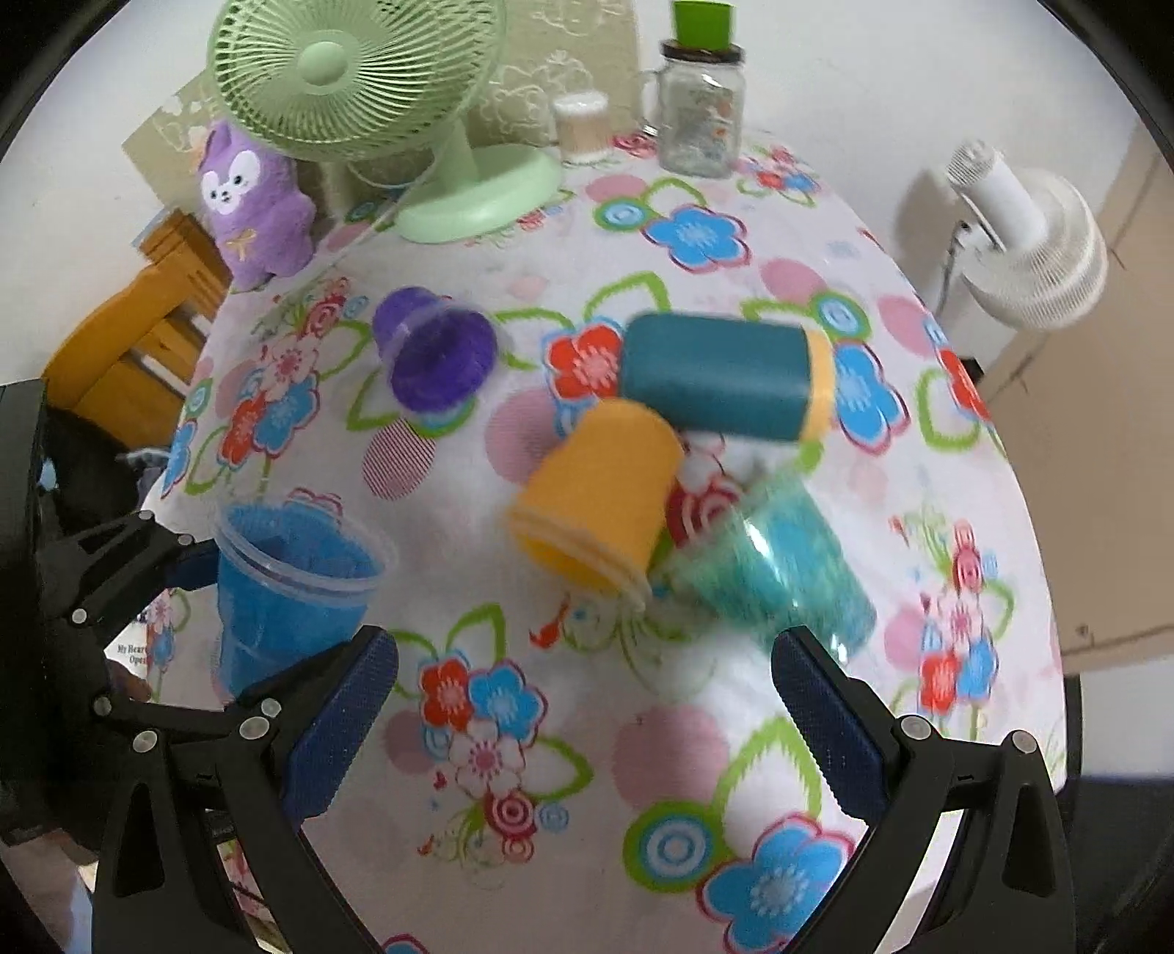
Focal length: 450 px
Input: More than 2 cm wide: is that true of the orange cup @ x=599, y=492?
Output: Yes.
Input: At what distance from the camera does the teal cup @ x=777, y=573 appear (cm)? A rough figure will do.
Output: Around 16 cm.
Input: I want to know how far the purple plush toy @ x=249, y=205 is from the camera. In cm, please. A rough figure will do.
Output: Around 29 cm.
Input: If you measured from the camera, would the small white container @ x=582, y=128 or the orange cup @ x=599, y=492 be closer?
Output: The orange cup.
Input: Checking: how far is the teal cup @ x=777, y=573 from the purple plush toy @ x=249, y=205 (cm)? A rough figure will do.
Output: Around 54 cm.
